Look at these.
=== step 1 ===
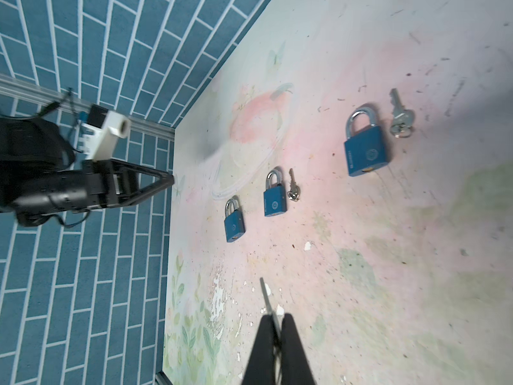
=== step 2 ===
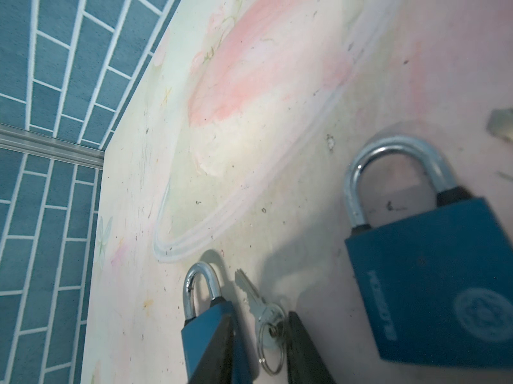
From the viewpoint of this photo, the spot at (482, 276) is 2.0 inches away.
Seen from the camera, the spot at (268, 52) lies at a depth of 5.7 inches.
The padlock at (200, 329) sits 4.4 inches from the camera.
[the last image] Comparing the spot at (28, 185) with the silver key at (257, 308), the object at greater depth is the spot at (28, 185).
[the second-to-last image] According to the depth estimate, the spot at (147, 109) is 28.5 inches from the camera.
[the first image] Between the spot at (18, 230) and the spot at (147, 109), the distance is 16.9 inches.
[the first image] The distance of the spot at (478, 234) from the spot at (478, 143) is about 2.4 inches.
